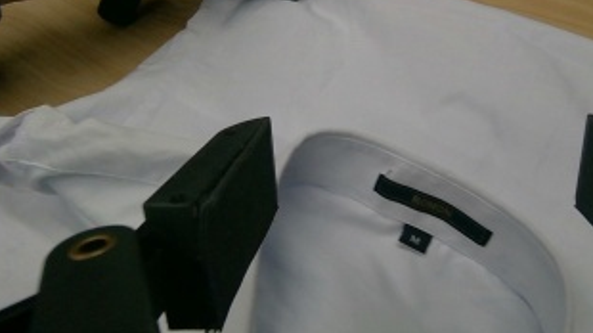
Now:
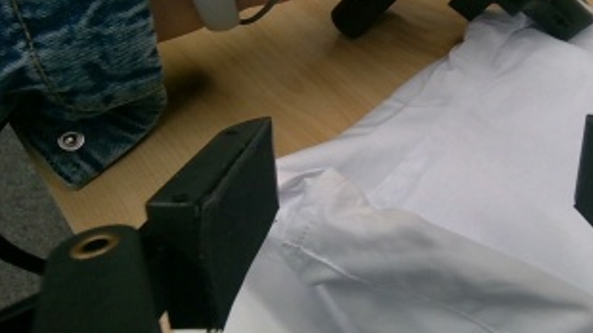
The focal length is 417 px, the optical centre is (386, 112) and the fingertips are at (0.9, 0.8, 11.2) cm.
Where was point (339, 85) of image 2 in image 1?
[108, 63]
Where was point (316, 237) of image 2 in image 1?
[25, 149]
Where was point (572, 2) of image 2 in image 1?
out of view
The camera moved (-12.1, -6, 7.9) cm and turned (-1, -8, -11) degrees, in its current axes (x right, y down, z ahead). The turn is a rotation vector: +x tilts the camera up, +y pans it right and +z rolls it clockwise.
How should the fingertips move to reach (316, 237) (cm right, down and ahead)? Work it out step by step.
Same point in image 1: (25, 149)
Lens distortion: small
With the camera's turn undone = (25, 149) rotated by (1, 8, 11) degrees = (116, 81)
Parallax in x = 116 − 316 = -200 px
Pixels from centre = 116 − 386 = -270 px
Depth = (focal length × move right − pixels from centre × move ahead) / parallax = (417 × (-12.1) − (-270) × 7.9) / (-200) = (-5045.7 − (-2133)) / (-200) = -2912.7 / (-200) = 14.6 cm
Right of the camera = (x − centre x) × depth / focal length = (316 − 386) × 14.6 / 417 = -2.5 cm
Down from the camera = (y − centre y) × depth / focal length = (237 − 112) × 14.6 / 417 = 4.4 cm
From the fingertips = (right, down, depth) − fingertips = (-2.5, 4.4, 14.6) − (0.9, 0.8, 11.2) = (-3.4, 3.6, 3.4) cm
Between the fingers? no
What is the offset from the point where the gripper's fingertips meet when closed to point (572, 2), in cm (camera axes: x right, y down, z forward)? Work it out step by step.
Same point in image 1: out of view, so can't triangulate
Depth ≈ 23.6 cm
Right of the camera = (x − centre x) × depth / focal length = (572 − 386) × 23.6 / 417 = 10.5 cm
Down from the camera = (y − centre y) × depth / focal length = (2 − 112) × 23.6 / 417 = -6.2 cm
From the fingertips = (right, down, depth) − fingertips = (10.5, -6.2, 23.6) − (0.9, 0.8, 11.2) = (9.6, -7.0, 12.4) cm
Between the fingers? no
